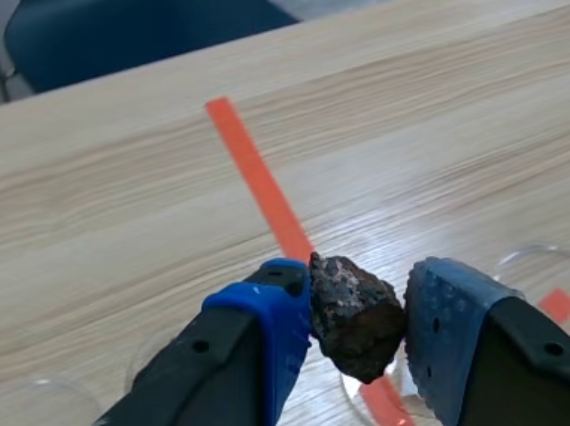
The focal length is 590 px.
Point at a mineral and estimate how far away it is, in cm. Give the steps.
Location: (357, 315)
Opposite edges: (356, 264), (361, 381)
Span in the image = √((361 - 356)² + (381 - 264)²) = 117 px
Physical span ≈ 2.9 cm
Distance from the camera = focal length × physical span / span in the image = 590 × 2.9 / 117 = 14.6 cm
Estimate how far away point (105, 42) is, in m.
0.972
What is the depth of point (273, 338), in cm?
11.6
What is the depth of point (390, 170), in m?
0.437
